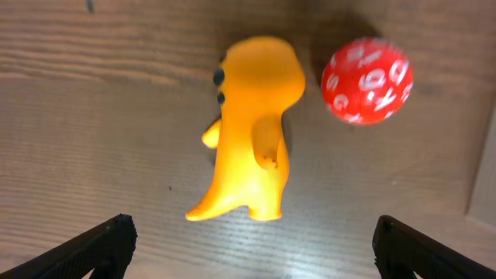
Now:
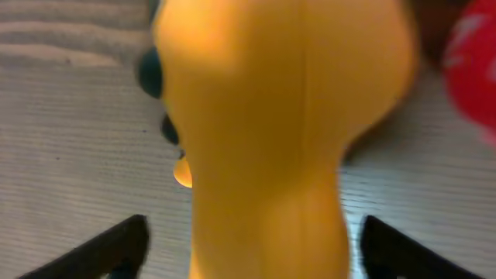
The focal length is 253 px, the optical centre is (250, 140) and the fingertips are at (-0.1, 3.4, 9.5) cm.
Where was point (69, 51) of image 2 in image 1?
[152, 75]
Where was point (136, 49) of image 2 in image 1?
[189, 77]
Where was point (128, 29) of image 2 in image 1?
[187, 67]
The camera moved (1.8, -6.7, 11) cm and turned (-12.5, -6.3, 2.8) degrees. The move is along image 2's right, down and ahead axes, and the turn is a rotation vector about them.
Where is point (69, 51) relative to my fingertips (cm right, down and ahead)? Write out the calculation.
Same point in image 1: (152, 75)
Lens distortion: small
Corrected for the turn = (152, 75) rotated by (12.5, 6.3, -2.8) degrees = (172, 20)
Disparity in x = 172 - 69 = 103 px
Pixels from centre = 172 - 250 = -78 px
Depth = (focal length * move right - pixels from centre * move ahead) / disparity = (253 * 1.8 - (-78) * 11) / 103 = (455.4 - (-858)) / 103 = 1313.4 / 103 = 12.8 cm
Right of the camera = (x - centre x) * depth / focal length = (69 - 250) * 12.8 / 253 = -9.2 cm
Down from the camera = (y - centre y) * depth / focal length = (51 - 140) * 12.8 / 253 = -4.5 cm
From the fingertips = (right, down, depth) - fingertips = (-9.2, -4.5, 12.8) - (-0.1, 3.4, 9.5) = (-9.1, -7.9, 3.3) cm
If I closed now, would that point be between the fingertips? no
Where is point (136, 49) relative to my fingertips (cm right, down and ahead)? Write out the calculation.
Same point in image 1: (189, 77)
Lens distortion: small
Corrected for the turn = (189, 77) rotated by (12.5, 6.3, -2.8) degrees = (210, 19)
Disparity in x = 210 - 136 = 74 px
Pixels from centre = 210 - 250 = -40 px
Depth = (focal length * move right - pixels from centre * move ahead) / disparity = (253 * 1.8 - (-40) * 11) / 74 = (455.4 - (-440)) / 74 = 895.4 / 74 = 12.1 cm
Right of the camera = (x - centre x) * depth / focal length = (136 - 250) * 12.1 / 253 = -5.5 cm
Down from the camera = (y - centre y) * depth / focal length = (49 - 140) * 12.1 / 253 = -4.4 cm
From the fingertips = (right, down, depth) - fingertips = (-5.5, -4.4, 12.1) - (-0.1, 3.4, 9.5) = (-5.4, -7.8, 2.6) cm
If I closed now, would that point be between the fingertips? no
